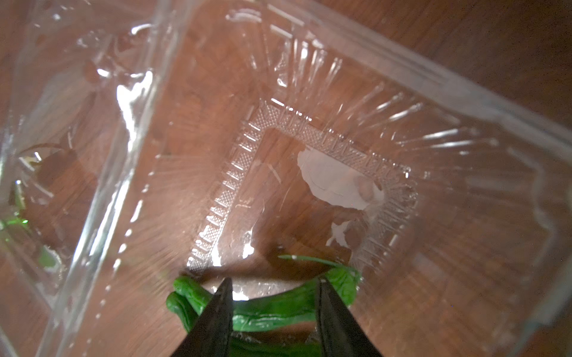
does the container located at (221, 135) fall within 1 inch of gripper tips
no

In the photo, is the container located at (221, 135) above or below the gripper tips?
above

